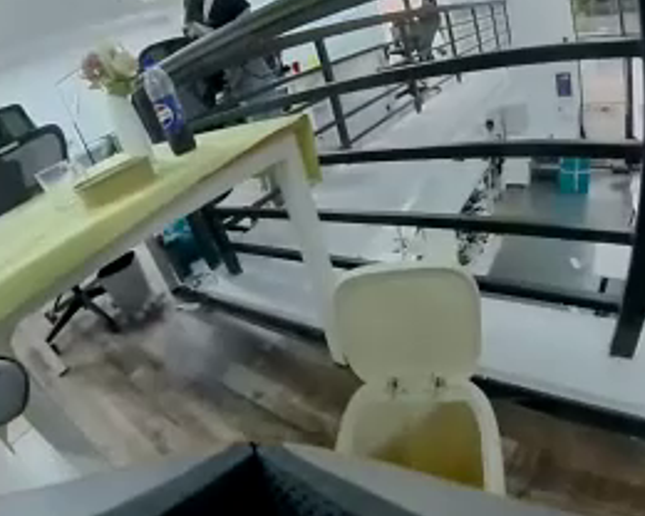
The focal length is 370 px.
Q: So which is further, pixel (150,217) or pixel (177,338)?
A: pixel (177,338)
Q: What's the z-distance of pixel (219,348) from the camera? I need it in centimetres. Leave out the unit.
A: 138.1
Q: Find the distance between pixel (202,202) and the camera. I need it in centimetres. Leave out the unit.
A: 67.5
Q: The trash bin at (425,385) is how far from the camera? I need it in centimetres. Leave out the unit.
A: 55.9
